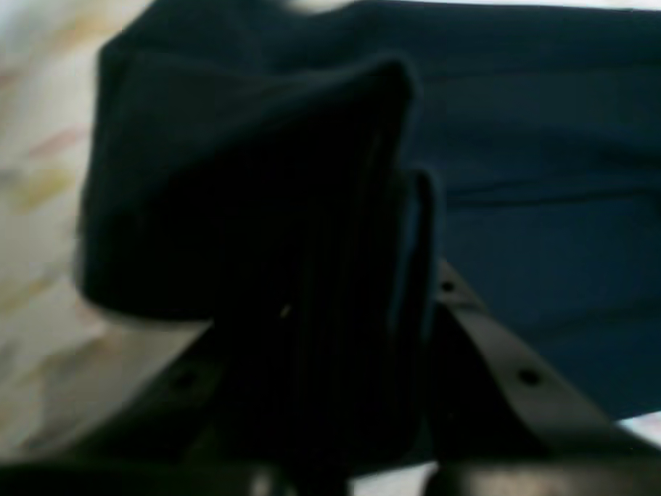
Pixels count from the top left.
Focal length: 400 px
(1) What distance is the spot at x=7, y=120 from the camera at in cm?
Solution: 17.2
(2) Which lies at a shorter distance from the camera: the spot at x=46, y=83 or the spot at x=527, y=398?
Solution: spot at x=527, y=398
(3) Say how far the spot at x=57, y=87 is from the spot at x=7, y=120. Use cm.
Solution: 2.4
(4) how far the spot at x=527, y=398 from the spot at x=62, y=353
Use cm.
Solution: 19.3
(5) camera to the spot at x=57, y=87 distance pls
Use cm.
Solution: 17.4
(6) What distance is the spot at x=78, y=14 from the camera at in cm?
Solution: 17.3
